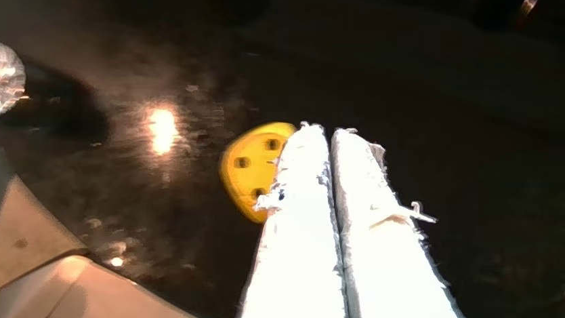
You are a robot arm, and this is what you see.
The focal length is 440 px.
**Find the real distance, not the image one, between point [188, 30] and the yellow die @ [248, 169].**
0.146 m

**How far apart are point [511, 166] and point [492, 152] in real space, point to point?**
0.015 m

**Let me know the depth of the yellow die @ [248, 169].**
0.270 m

